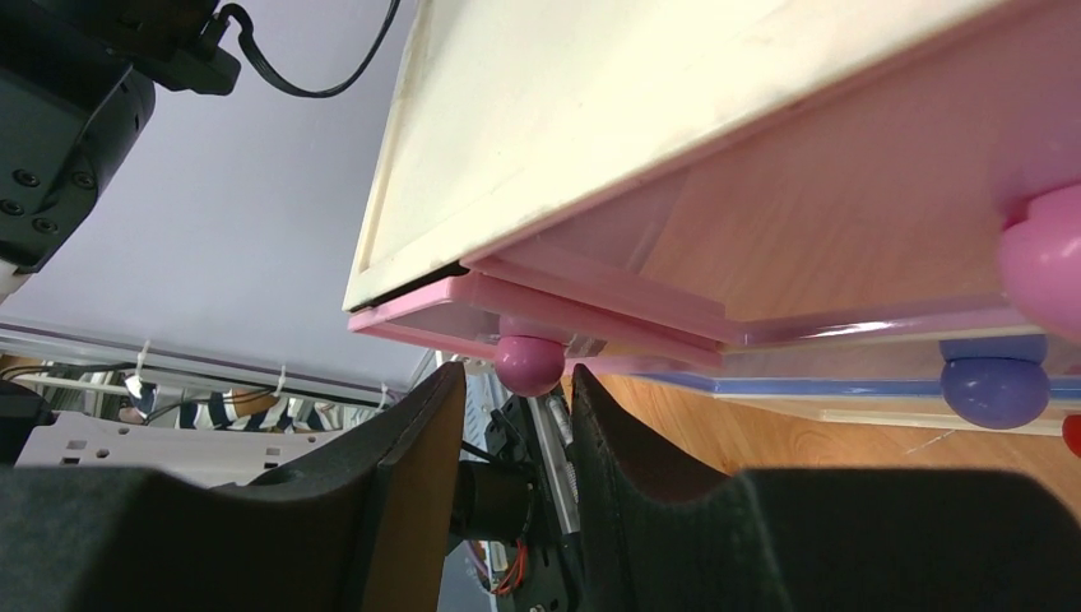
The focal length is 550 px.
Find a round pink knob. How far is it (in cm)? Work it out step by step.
Location: (530, 362)
Endpoints: (494, 363), (563, 369)
Apparent span = sqrt((563 - 494)^2 + (369 - 363)^2) = 69 px
Real span: about 1.7 cm
Distance = focal length * real span / apparent span = 550 * 1.7 / 69 = 13.6 cm
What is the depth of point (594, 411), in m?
0.10
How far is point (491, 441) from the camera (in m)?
0.54
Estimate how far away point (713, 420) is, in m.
0.34
